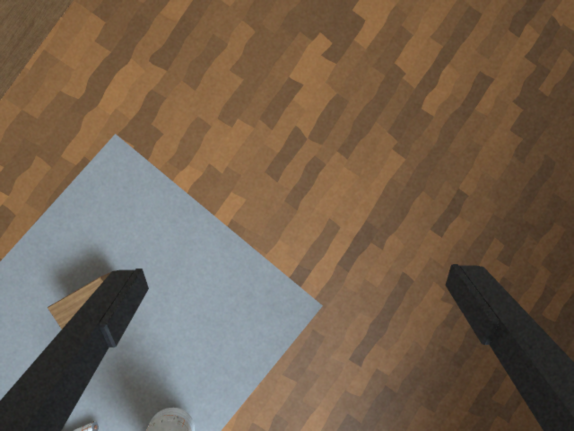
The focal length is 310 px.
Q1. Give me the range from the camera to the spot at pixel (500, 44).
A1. 17.8 inches.

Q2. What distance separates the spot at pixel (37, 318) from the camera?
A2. 15.4 inches.

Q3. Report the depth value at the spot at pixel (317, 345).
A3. 17.0 inches.

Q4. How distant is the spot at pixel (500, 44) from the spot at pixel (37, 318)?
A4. 28.6 inches.

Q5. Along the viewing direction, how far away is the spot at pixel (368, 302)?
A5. 17.2 inches.

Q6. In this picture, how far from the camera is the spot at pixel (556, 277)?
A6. 18.5 inches.

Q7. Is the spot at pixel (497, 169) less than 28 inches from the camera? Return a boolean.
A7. True

